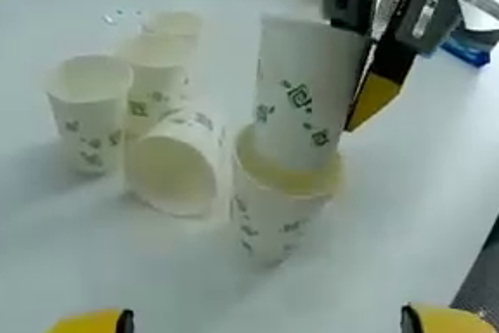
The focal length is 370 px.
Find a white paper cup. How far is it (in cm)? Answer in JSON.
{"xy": [309, 68], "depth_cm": 18.8}
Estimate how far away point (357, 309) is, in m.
0.25
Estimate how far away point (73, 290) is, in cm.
21.1
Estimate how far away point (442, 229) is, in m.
0.34
